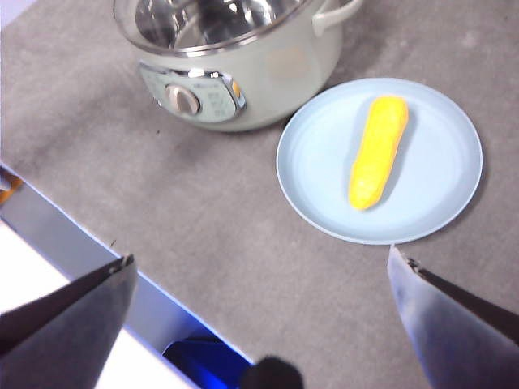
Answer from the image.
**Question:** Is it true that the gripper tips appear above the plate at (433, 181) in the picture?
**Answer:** No.

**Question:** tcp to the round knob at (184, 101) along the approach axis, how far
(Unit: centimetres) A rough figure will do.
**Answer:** 27cm.

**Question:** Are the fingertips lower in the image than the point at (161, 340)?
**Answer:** No.

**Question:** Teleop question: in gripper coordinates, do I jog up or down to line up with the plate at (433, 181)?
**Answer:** Down.

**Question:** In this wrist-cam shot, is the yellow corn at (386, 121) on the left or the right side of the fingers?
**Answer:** Right.

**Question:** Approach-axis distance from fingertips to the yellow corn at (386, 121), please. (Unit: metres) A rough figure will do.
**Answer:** 0.25m.

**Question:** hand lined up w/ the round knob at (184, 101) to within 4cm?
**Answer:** No.

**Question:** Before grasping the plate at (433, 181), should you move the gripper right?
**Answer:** Yes.

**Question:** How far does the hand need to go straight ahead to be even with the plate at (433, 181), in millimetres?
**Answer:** 227mm.

